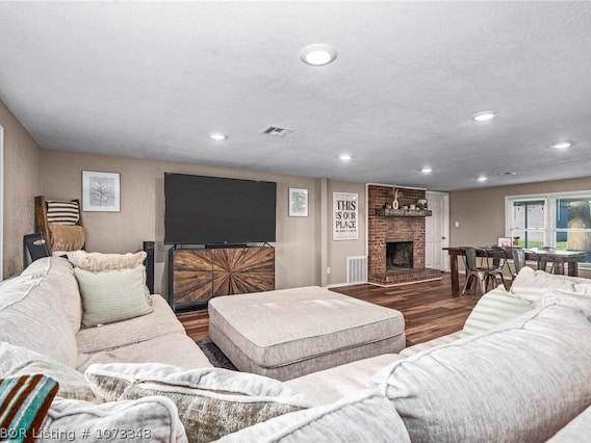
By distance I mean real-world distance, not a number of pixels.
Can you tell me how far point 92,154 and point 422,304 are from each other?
509cm

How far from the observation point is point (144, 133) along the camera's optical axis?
121 inches

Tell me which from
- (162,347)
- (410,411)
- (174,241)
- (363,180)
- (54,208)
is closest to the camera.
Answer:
(410,411)

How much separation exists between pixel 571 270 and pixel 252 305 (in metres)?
5.05

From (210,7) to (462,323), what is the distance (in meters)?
4.00

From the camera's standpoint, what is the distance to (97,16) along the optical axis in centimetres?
132

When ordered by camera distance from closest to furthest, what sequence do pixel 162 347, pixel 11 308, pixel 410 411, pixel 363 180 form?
pixel 410 411 < pixel 11 308 < pixel 162 347 < pixel 363 180

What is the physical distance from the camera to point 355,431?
1.70 ft

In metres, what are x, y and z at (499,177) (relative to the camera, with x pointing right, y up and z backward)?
(3.79, 0.82, -5.61)

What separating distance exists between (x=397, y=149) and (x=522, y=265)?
3124 mm

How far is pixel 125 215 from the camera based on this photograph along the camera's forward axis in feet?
13.9

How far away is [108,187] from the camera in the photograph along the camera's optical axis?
410 centimetres

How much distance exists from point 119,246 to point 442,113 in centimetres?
416

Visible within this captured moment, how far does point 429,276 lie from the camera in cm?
658

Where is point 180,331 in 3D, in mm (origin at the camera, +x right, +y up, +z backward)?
(-792, -758, -2112)

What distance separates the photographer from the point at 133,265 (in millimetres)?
2496

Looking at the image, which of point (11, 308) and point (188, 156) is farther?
point (188, 156)

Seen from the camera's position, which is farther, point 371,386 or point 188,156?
point 188,156

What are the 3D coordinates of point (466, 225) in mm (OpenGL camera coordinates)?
(4319, -95, -7650)

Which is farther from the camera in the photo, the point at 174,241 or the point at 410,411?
the point at 174,241

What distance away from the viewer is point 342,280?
20.3 feet

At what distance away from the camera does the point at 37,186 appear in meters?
3.53

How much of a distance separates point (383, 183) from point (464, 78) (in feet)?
15.8
